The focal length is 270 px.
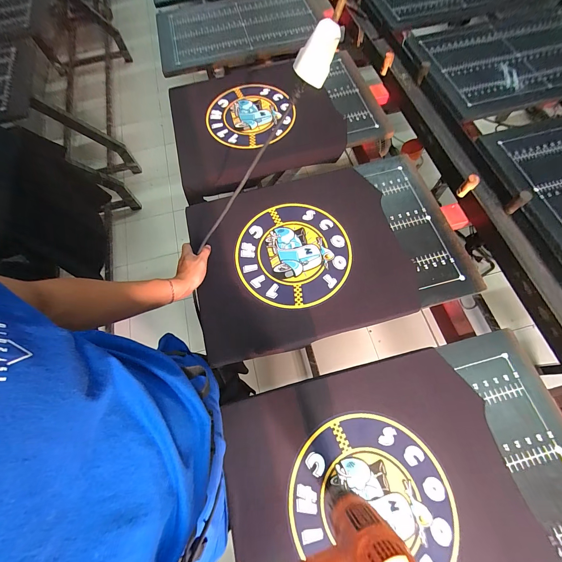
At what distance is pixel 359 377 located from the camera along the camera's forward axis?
506 mm

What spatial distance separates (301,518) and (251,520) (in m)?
0.082

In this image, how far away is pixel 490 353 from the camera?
514mm

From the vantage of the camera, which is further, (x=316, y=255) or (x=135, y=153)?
(x=135, y=153)

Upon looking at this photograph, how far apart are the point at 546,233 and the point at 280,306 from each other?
63.4 centimetres

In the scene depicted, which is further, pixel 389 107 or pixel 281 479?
pixel 389 107

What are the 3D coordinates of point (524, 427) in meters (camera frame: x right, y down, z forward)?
(0.427, 0.257, 0.467)

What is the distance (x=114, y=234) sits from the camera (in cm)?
189.8

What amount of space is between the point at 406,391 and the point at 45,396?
51.8cm

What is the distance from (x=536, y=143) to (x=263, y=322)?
86.2 centimetres

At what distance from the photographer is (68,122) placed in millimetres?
1667

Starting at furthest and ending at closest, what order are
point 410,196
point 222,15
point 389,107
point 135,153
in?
point 135,153
point 222,15
point 389,107
point 410,196

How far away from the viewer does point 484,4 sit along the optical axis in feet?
3.363

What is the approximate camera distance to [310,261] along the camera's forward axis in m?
0.607

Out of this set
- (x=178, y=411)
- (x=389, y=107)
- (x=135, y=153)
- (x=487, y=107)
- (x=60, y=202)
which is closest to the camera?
(x=178, y=411)

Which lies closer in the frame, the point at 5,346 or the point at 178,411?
the point at 5,346

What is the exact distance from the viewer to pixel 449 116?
789mm

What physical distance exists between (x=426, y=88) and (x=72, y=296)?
3.452ft

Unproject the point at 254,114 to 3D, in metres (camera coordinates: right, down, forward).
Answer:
(-0.081, -0.505, 0.808)

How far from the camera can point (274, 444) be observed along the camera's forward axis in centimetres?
47.6

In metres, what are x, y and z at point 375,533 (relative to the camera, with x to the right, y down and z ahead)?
(0.098, 0.264, 0.278)

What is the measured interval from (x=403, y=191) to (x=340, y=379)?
487mm

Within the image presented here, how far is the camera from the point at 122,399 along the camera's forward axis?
28.6 centimetres
